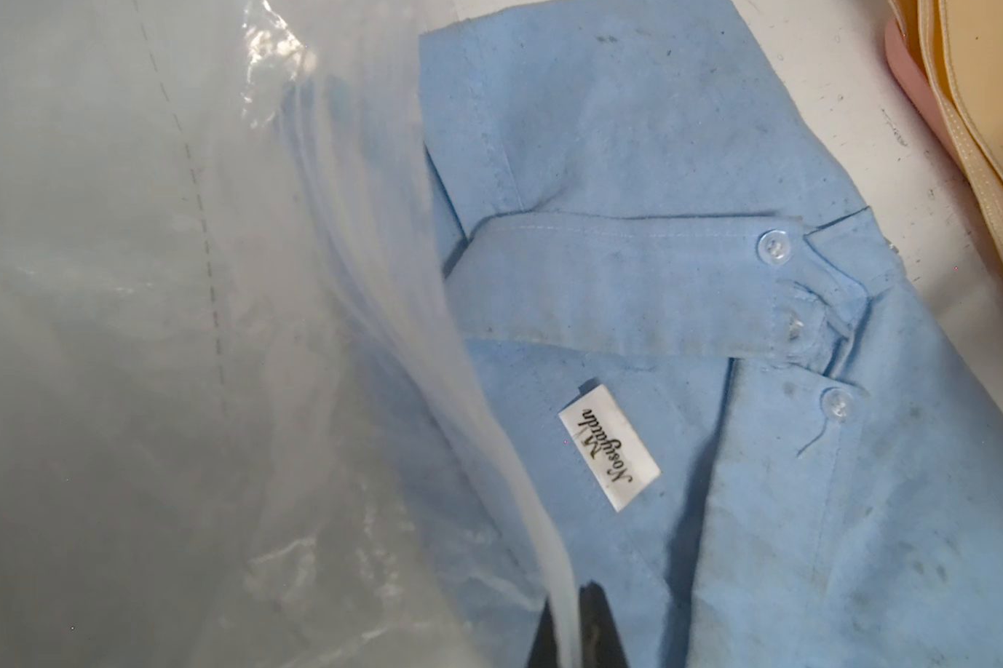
[request] The matt beige cloth at (983, 1) or the sheeny white label at (614, 453): which one is farther away from the camera?
a) the matt beige cloth b) the sheeny white label
[reply] a
[request] Jaw opening for the sheeny white label at (614, 453)?
[reply] 0.017 m
[request] The matt beige cloth at (983, 1) is how far from the light blue shirt at (847, 571)?
a) 2.600 m b) 1.244 m c) 0.285 m d) 0.595 m
[reply] c
